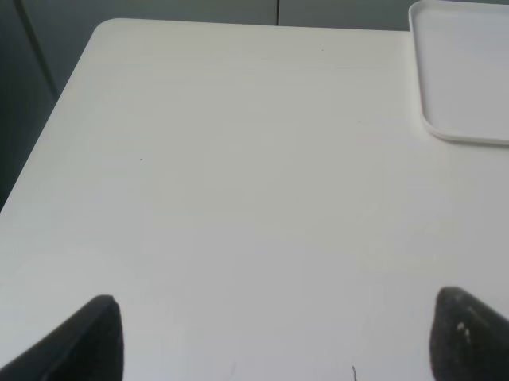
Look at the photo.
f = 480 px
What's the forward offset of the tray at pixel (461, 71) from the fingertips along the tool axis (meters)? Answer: Close to 0.383 meters.
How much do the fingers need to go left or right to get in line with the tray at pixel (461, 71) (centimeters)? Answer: 19.8 centimeters to the right to line up with the tray at pixel (461, 71).
